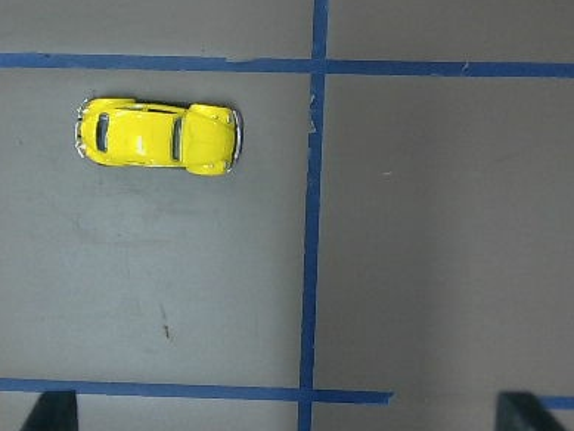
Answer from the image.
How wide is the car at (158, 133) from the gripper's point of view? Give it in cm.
4.5
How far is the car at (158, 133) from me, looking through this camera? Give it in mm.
447
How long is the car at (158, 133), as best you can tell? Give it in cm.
11.4
